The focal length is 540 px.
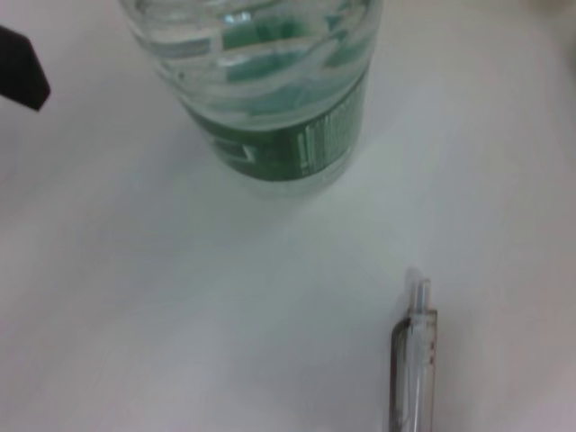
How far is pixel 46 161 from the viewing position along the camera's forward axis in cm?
22.5

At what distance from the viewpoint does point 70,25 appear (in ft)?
0.778

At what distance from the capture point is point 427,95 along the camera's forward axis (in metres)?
0.221

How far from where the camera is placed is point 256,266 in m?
0.211

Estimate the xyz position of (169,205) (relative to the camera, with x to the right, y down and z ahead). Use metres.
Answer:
(-0.050, -0.005, 0.218)

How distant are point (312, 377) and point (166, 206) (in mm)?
87

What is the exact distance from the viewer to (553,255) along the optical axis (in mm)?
206

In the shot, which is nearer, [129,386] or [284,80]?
[284,80]

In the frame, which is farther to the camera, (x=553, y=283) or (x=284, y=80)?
(x=553, y=283)

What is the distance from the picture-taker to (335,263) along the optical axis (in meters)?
0.210

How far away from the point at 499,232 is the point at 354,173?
59 millimetres

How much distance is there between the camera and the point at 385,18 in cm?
22.9

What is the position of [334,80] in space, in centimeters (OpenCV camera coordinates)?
(1.0, -3.3, 13.0)

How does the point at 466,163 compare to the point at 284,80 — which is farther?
the point at 466,163

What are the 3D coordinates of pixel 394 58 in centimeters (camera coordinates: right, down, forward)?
(4.1, -6.6, 22.5)

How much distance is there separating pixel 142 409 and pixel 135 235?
0.066 m

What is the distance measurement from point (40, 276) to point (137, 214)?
0.145ft

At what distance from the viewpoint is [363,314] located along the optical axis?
20.5 centimetres

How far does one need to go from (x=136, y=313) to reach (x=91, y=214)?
4.4 cm

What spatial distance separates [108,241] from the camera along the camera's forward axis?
21.6cm

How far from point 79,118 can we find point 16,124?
0.027 m
